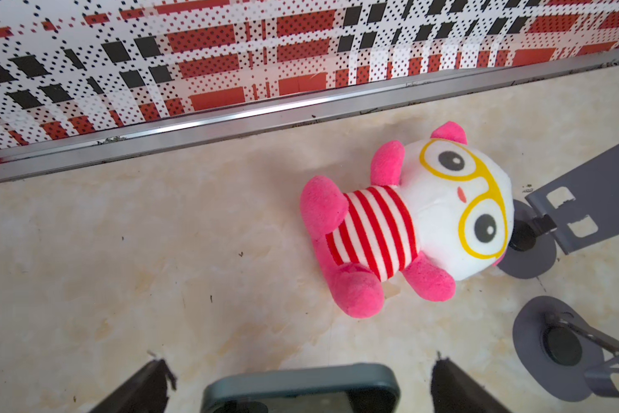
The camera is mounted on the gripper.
If the picture were rotated 90 degrees to the right, would the phone sit below or above the plush toy?
Above
Suppose the phone and the plush toy were aligned directly in front of the lens, one behind the other. Which would be hidden, the phone or the plush toy?
The plush toy
In a copy of this image mirrored left-to-right, is the phone to the right or left of the plush toy?
Right
Which side should I shove the grey stand at (618,192) from, right or left, so it slides out of the frame across the more distant side edge?
Right
Using a heat-style depth colormap where near is light and far is dark, would the phone or the plush toy be the darker patch? Answer the phone or the plush toy.
The plush toy
